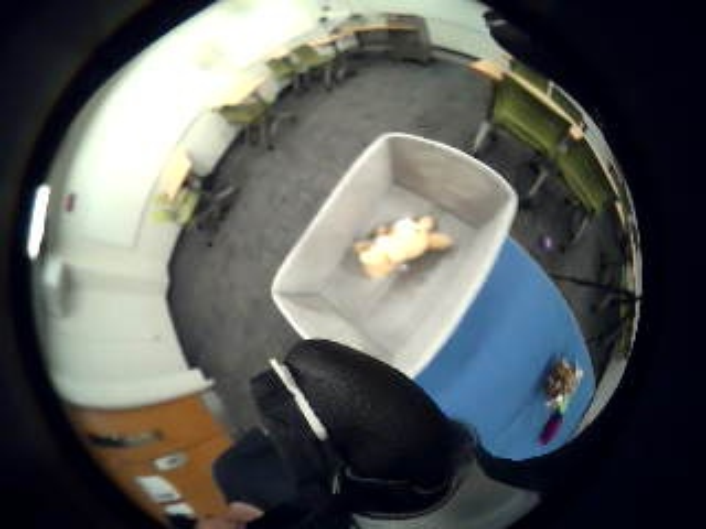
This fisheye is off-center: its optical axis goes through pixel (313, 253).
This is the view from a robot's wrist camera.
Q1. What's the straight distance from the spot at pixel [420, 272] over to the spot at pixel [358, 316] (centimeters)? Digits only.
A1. 16.6

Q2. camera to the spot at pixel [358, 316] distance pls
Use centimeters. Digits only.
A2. 36.9

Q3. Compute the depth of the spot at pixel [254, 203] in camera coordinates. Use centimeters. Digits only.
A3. 167.8

